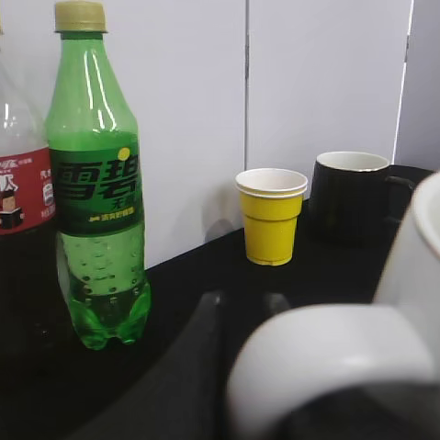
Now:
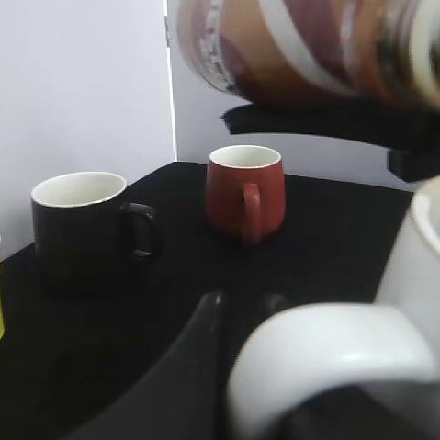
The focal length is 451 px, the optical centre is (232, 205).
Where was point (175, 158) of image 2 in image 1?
[392, 162]
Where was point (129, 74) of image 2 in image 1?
[373, 83]
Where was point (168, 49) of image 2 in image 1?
[405, 64]
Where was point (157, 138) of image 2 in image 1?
[382, 141]
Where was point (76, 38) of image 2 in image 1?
[345, 49]
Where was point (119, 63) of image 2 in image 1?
[368, 72]
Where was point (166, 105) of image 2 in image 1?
[394, 113]
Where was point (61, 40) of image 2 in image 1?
[335, 50]
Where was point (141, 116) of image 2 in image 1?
[374, 119]
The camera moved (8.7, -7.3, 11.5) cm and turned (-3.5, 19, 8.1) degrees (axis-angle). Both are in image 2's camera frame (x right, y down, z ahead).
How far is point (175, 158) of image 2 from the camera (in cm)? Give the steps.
Match in image 1: (392, 162)
Lens distortion: small
Corrected for the turn = (392, 162) rotated by (3.5, -19, -8.1) degrees = (228, 126)
Parallax in x = 228 - 175 = 53 px
Pixels from centre = 228 - 232 = -4 px
Depth = (focal length × move right - pixels from centre × move ahead) / parallax = (451 × 8.7 - (-4) × 11.5) / 53 = (3923.7 - (-46)) / 53 = 3969.7 / 53 = 74.9 cm
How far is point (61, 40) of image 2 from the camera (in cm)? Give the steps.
Match in image 1: (335, 50)
Lens distortion: small
Corrected for the turn = (335, 50) rotated by (3.5, -19, -8.1) degrees = (159, 18)
Parallax in x = 159 - 61 = 98 px
Pixels from centre = 159 - 232 = -73 px
Depth = (focal length × move right - pixels from centre × move ahead) / parallax = (451 × 8.7 - (-73) × 11.5) / 98 = (3923.7 - (-839.5)) / 98 = 4763.2 / 98 = 48.6 cm
